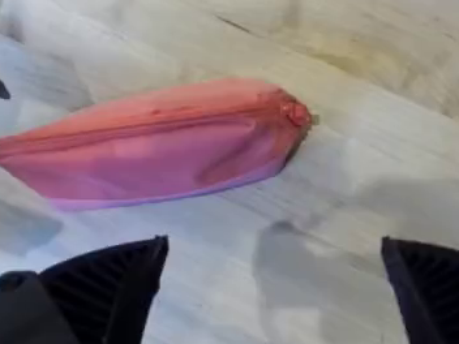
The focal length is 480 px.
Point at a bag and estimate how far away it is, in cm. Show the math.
Pixel: (188, 141)
Endpoints: (12, 173), (311, 118)
Size in pixels = sqrt((311 - 12)**2 + (173 - 118)**2) = 304 px
Actual size ~ 22.1 cm
Distance from the camera = focal length * actual size / size in pixels = 480 * 22.1 / 304 = 34.9 cm
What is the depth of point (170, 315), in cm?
41.5
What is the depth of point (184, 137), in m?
0.323
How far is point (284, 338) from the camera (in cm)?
39.9
